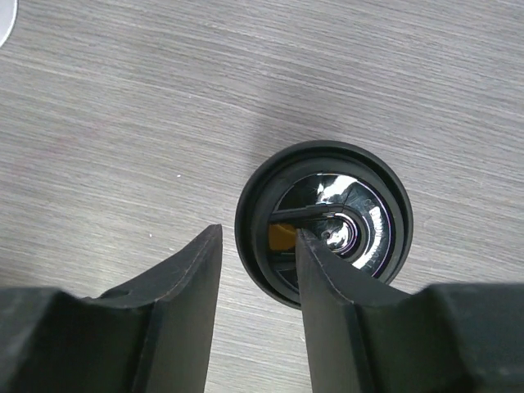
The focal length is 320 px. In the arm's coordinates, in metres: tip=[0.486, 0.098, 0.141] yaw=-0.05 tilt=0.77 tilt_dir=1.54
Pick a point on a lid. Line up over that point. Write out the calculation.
Lid: pixel (368, 233)
Spot straight below the gripper: (257, 231)
Error right in the picture ≈ 0.054 m
Error up in the picture ≈ 0.000 m
Picture right, in the arm's axes = (cos(yaw), sin(yaw)) = (cos(-0.05), sin(-0.05)) = (0.999, -0.050)
Picture up, in the arm's axes = (-sin(yaw), cos(yaw)) = (0.050, 0.999)
Move = error right × picture right + error up × picture up = 0.054 × (0.999, -0.050) + 0.000 × (0.050, 0.999) = (0.054, -0.003) m
New position = tip + move = (0.486, 0.098) + (0.054, -0.003) = (0.540, 0.095) m
Distance to move = √(0.054² + (-0.003)²) = 0.054 m
Lined up before moving (within 0.02 m)? 0.054 ≥ 0.02, so no
